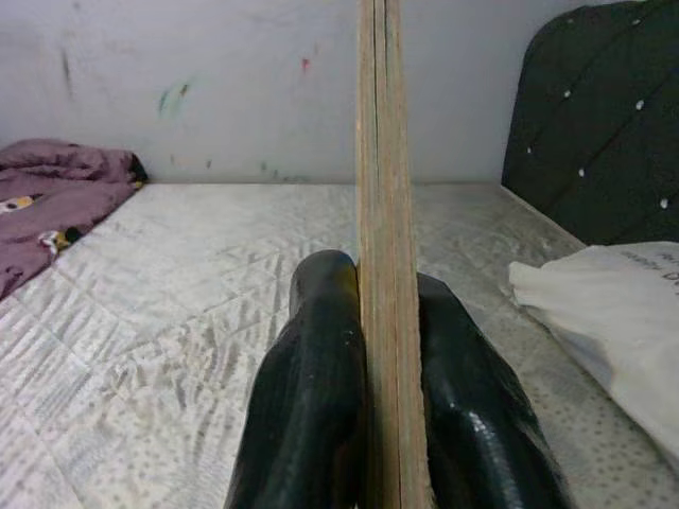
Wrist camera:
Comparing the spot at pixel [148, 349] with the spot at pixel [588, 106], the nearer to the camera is the spot at pixel [148, 349].
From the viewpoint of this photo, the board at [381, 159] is 8 cm away.
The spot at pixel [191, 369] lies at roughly 67 cm from the camera.
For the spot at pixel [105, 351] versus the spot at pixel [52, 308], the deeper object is the spot at pixel [52, 308].
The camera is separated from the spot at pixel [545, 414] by 62 cm.
